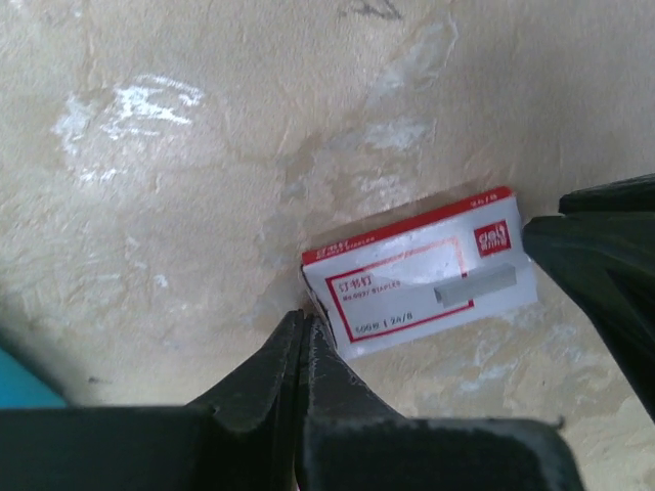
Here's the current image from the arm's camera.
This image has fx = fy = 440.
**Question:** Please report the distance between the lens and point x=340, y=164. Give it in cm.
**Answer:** 13.6cm

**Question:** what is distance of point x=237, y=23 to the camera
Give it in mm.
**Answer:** 120mm

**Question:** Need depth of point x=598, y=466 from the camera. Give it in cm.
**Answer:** 19.2cm

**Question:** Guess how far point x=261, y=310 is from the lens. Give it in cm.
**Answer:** 15.5cm

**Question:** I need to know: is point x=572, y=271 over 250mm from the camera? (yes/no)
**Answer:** no

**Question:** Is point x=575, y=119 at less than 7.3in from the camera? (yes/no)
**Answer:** yes

